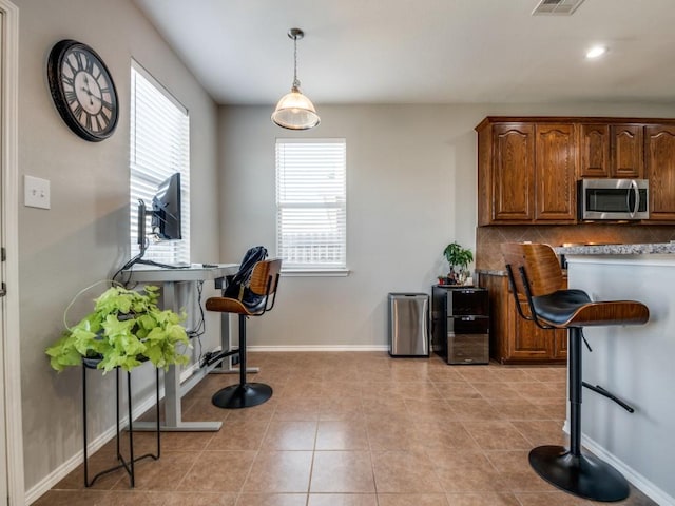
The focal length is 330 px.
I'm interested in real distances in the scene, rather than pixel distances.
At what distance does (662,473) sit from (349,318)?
8.78ft

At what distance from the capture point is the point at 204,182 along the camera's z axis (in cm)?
339

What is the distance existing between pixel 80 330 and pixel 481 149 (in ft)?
12.5

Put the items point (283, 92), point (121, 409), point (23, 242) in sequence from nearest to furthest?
1. point (23, 242)
2. point (121, 409)
3. point (283, 92)

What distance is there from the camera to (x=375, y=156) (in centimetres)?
378

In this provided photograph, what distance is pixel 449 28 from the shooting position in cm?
249

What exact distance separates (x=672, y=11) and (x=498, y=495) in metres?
3.30

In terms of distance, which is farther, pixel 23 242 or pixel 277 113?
pixel 277 113

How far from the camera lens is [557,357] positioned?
3209 mm

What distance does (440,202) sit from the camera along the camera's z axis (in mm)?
3785

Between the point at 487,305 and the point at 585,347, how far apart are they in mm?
1433

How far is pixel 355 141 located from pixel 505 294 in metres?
2.28

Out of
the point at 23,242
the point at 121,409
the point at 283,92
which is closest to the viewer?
the point at 23,242

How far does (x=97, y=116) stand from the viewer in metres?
1.83

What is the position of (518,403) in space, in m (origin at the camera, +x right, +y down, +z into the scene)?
(1.34, 1.12, 2.44)

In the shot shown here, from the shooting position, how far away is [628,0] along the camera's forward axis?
7.16 ft

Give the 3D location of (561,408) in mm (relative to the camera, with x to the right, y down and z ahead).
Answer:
(1606, 1115, 2354)

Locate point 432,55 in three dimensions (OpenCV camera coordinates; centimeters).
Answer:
(82, -171, 283)

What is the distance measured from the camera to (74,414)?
5.53ft

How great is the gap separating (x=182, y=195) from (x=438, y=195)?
2.70m

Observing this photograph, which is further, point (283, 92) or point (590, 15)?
point (283, 92)

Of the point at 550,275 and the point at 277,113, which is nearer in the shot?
the point at 550,275

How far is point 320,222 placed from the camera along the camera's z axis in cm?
380
